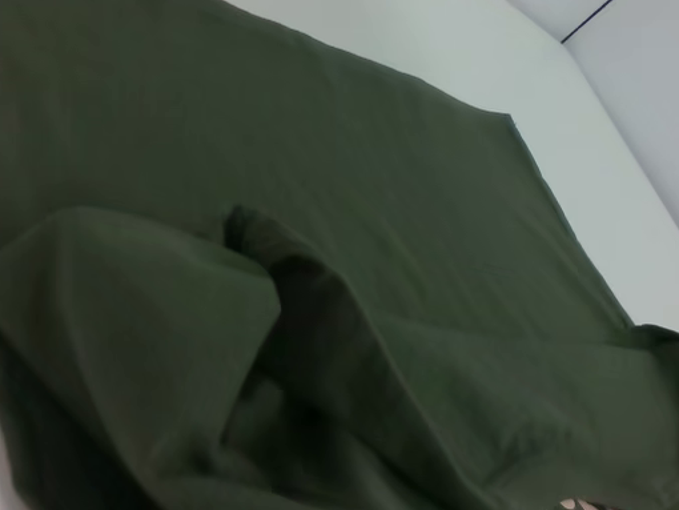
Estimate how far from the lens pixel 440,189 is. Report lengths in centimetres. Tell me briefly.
Along the camera's viewing axis, pixel 440,189 is 53.7 cm out.
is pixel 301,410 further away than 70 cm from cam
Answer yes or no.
no
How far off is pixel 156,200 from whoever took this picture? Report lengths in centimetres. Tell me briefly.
Along the camera's viewing axis, pixel 156,200 is 33.2 cm out.
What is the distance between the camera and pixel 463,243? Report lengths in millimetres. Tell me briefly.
The z-distance from the camera to pixel 463,243 is 515 mm.
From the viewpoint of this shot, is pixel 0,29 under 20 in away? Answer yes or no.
yes
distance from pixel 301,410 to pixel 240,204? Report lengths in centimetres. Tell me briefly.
The distance of pixel 301,410 from pixel 240,204 is about 10.4 cm.
